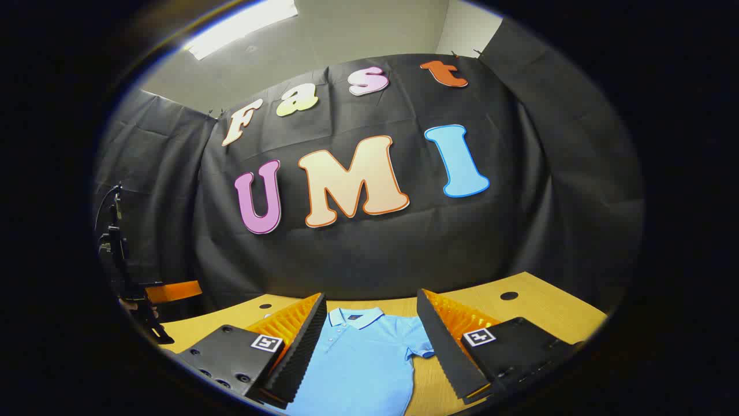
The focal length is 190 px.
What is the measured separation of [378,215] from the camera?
0.60 metres

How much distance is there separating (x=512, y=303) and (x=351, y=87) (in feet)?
3.72

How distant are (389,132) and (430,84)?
380 millimetres

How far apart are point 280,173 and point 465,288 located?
0.84 meters

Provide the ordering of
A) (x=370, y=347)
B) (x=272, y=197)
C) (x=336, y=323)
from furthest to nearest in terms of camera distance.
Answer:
(x=272, y=197), (x=336, y=323), (x=370, y=347)

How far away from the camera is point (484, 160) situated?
537 millimetres

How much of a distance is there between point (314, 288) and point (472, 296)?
0.57 metres

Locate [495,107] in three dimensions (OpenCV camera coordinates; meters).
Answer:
(0.545, -0.519, 0.531)

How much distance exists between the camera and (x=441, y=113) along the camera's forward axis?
597mm

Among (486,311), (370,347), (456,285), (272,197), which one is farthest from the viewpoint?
(272,197)

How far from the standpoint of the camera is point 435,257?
1.829 feet

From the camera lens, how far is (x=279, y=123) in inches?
26.90

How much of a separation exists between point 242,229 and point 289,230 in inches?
9.86

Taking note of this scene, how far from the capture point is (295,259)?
0.65 meters

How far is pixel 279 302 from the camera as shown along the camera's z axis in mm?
608

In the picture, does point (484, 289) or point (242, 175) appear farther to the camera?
point (242, 175)

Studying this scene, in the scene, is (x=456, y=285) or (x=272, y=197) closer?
(x=456, y=285)

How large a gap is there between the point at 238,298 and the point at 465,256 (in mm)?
1032

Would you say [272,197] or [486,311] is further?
[272,197]

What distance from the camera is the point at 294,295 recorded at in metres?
0.67

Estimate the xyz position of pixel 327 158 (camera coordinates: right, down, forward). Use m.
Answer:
(-0.157, -0.228, 0.647)

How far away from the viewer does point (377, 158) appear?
0.62 metres

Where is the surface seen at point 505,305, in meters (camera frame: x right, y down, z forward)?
(0.367, 0.283, 0.338)
